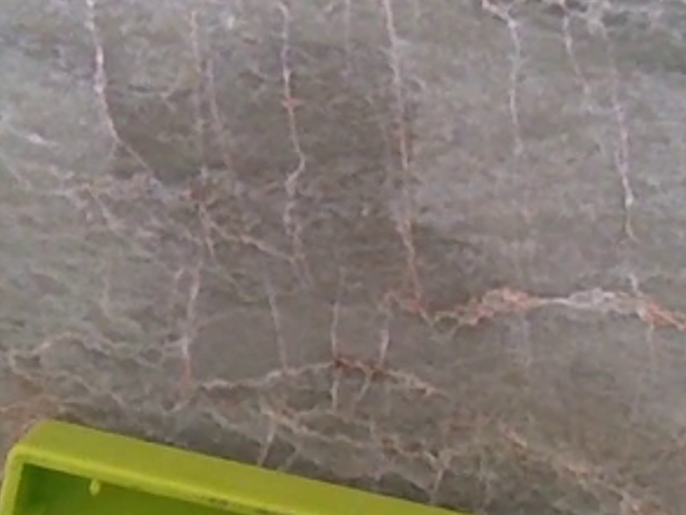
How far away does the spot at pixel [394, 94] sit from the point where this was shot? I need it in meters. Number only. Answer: 0.091
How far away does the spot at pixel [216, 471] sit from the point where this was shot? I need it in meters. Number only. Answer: 0.085
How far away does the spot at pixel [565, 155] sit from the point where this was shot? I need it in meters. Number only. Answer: 0.093
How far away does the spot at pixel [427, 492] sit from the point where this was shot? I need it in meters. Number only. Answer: 0.095
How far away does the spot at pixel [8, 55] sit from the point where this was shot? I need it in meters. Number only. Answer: 0.087
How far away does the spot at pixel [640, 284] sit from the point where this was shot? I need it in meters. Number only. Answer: 0.095
